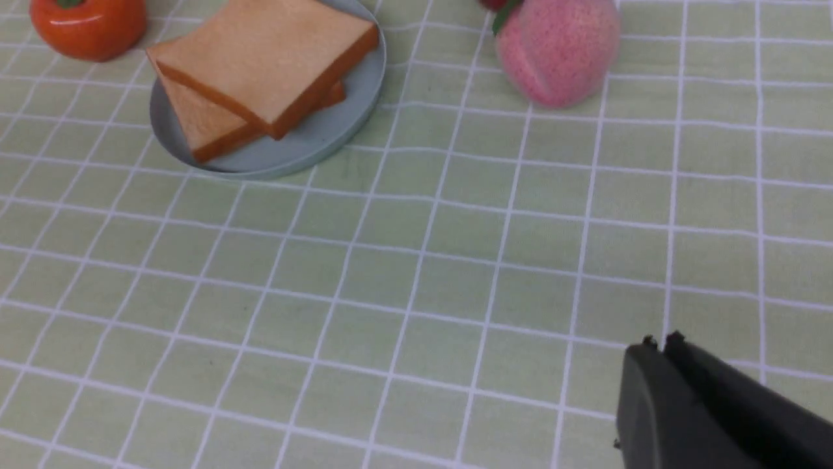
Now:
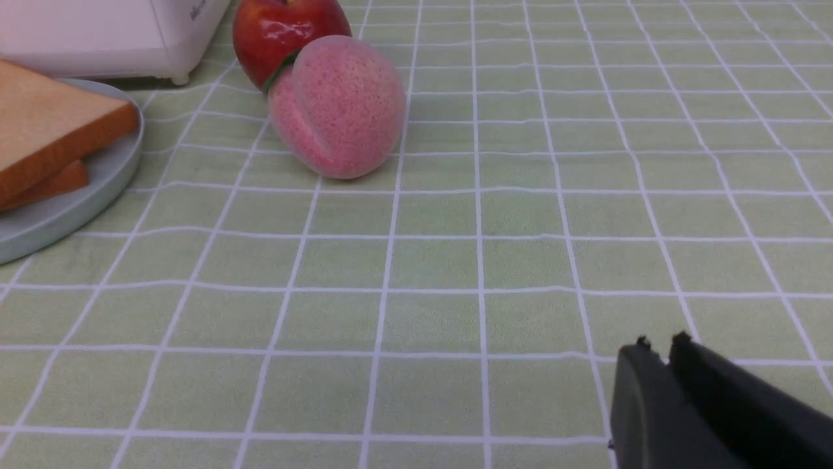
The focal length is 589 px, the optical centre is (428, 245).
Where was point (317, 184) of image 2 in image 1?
[529, 107]
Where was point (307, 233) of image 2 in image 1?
[522, 159]
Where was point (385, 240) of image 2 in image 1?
[588, 170]
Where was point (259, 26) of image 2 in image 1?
out of view
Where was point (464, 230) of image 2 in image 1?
[661, 165]
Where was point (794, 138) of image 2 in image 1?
out of view
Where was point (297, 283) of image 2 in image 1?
[515, 205]
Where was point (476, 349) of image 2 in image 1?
[662, 280]
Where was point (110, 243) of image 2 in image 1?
[371, 157]
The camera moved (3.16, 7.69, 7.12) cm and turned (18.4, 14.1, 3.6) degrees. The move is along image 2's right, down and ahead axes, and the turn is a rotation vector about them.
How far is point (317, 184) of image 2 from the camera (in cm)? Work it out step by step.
Match in image 1: (529, 107)
Lens distortion: small
With the camera's turn undone = (529, 107) rotated by (-18.4, -14.1, -3.6) degrees = (379, 299)
Parallax in y = 299 - 184 = 115 px
Pixels from centre = 299 - 245 = 54 px
Depth = (focal length · move down - pixels from centre · move ahead) / parallax = (589 · 7.69 - 54 · 7.12) / 115 = (4529.41 - 384.48) / 115 = 4144.93 / 115 = 36.0 cm
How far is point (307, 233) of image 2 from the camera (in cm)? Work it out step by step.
Match in image 1: (522, 159)
Lens distortion: small
With the camera's turn undone = (522, 159) rotated by (-18.4, -14.1, -3.6) degrees = (376, 349)
Parallax in y = 349 - 233 = 116 px
Pixels from centre = 349 - 245 = 104 px
Depth = (focal length · move down - pixels from centre · move ahead) / parallax = (589 · 7.69 - 104 · 7.12) / 116 = (4529.41 - 740.48) / 116 = 3788.93 / 116 = 32.7 cm
